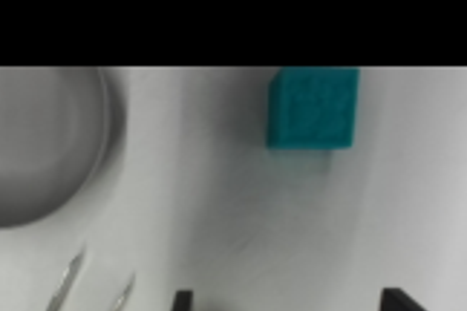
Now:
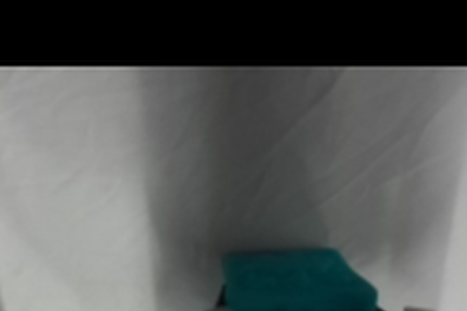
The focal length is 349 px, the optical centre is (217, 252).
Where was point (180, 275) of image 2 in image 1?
[241, 94]
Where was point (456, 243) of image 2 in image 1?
[399, 100]
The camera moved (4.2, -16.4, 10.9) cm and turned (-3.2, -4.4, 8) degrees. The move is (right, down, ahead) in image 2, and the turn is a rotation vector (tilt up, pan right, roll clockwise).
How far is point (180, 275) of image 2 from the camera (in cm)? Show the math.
In image 1: (241, 94)
Lens distortion: small
With the camera's turn undone = (241, 94) rotated by (3.2, 4.4, -8) degrees = (245, 65)
Shift in y = 65 − 275 = -210 px
Pixels from centre = 65 − 252 = -187 px
Depth = (focal length × move down − pixels from centre × move ahead) ÷ shift = (349 × (-16.4) − (-187) × 10.9) ÷ (-210) = (-5723.6 − (-2038.3)) ÷ (-210) = -3685.3 ÷ (-210) = 17.5 cm
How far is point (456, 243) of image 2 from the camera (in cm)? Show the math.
In image 1: (399, 100)
Lens distortion: small
With the camera's turn undone = (399, 100) rotated by (3.2, 4.4, -8) degrees = (414, 41)
Shift in y = 41 − 243 = -202 px
Pixels from centre = 41 − 252 = -211 px
Depth = (focal length × move down − pixels from centre × move ahead) ÷ shift = (349 × (-16.4) − (-211) × 10.9) ÷ (-202) = (-5723.6 − (-2299.9)) ÷ (-202) = -3423.7 ÷ (-202) = 16.9 cm
